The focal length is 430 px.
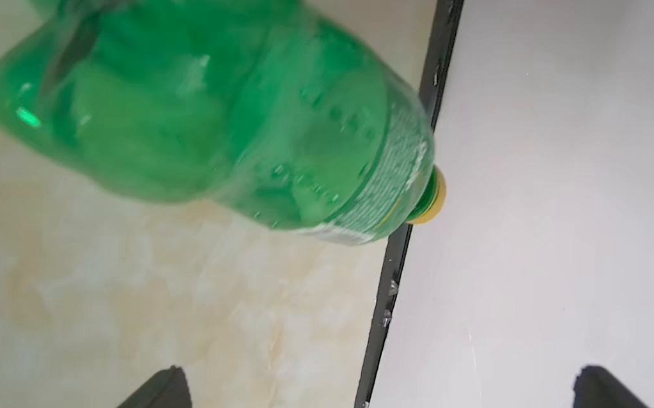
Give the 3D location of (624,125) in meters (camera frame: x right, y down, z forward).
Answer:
(0.137, -0.034, 0.180)

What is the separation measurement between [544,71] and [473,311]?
0.499ft

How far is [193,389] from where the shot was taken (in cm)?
21.5

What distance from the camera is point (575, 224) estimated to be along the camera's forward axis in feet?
0.70

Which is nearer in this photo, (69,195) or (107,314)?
(69,195)

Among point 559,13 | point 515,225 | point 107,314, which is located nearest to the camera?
point 107,314

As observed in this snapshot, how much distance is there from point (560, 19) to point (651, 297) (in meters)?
0.13

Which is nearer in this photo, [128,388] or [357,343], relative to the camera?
[128,388]

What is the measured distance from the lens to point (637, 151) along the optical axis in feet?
0.59

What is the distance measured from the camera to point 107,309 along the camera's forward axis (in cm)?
16.5

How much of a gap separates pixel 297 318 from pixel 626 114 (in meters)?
0.19

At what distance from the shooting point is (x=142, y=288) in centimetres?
17.0

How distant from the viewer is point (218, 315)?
20.2cm

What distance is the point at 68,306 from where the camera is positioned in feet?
0.51

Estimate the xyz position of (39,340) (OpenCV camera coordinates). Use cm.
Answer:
(-9.0, 3.9, 15.5)

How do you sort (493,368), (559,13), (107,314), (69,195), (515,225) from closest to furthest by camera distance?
(69,195)
(107,314)
(559,13)
(515,225)
(493,368)

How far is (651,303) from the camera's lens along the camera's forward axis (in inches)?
7.72

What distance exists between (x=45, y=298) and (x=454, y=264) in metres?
0.22

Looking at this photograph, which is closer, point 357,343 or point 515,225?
point 515,225

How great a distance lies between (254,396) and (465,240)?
14.7 centimetres

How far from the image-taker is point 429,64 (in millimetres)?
219

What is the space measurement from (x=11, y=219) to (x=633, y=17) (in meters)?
0.23

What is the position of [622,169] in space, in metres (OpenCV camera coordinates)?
(0.140, -0.015, 0.187)
